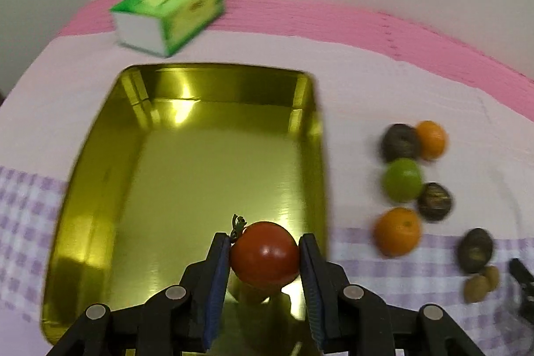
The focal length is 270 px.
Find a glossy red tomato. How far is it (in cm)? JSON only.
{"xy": [265, 253], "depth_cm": 10.7}
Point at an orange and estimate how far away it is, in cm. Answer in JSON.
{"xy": [397, 229], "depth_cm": 18.0}
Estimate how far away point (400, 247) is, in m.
0.18
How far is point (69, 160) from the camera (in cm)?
21.4
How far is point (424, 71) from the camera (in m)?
0.32
